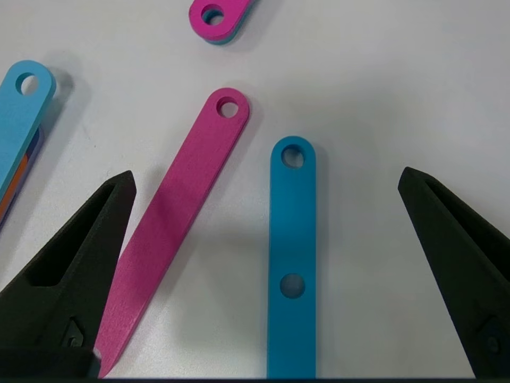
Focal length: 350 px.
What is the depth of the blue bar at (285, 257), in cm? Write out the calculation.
True size ≈ 1.9 cm
Endpoints: (268, 257), (316, 257)
Size in pixels = 316 - 268 = 48 px
Distance = focal length * true size / size in pixels = 350 * 1.9 / 48 = 13.9 cm
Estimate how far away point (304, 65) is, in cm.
15.0
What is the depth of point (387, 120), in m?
0.15
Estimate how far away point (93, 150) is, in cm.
14.8
